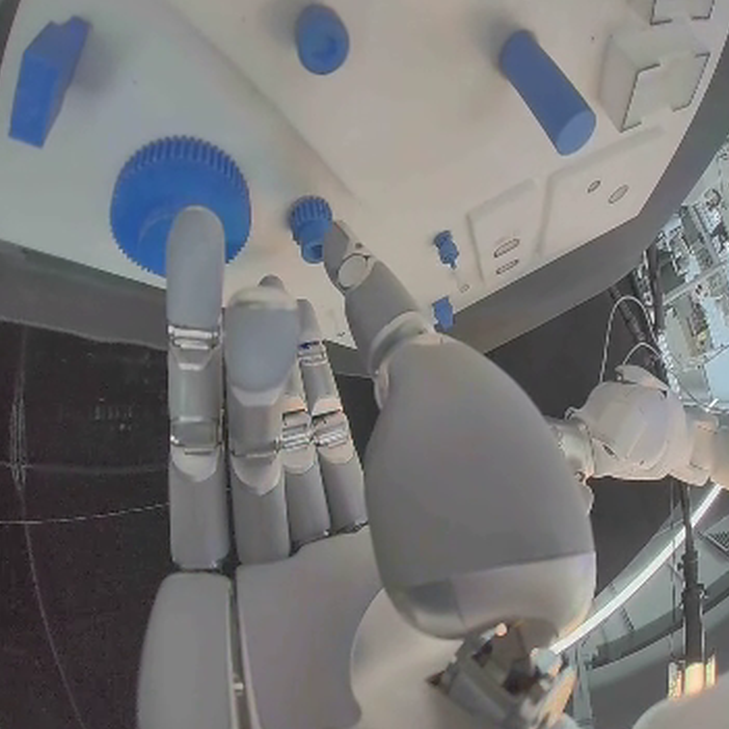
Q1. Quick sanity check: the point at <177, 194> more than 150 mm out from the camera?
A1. No.

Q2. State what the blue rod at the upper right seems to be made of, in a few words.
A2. It looks like plastic.

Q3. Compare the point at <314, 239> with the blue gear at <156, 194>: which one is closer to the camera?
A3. The closer one is the blue gear at <156, 194>.

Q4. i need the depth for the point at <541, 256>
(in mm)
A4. 255 mm or so.

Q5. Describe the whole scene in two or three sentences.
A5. A grey robotic hand reaches toward a pale board that holds several blue parts of different shapes, including toothed and rounded ones. Another pale robotic part is visible to the right. The background has a dark area on the left and cluttered equipment on the right.

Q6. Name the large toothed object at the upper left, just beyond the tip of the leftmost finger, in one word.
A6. Gear

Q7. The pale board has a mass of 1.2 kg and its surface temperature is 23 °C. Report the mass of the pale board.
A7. The pale board has a mass of 1.2 kg.

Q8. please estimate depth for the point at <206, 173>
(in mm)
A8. Approximately 85 mm.

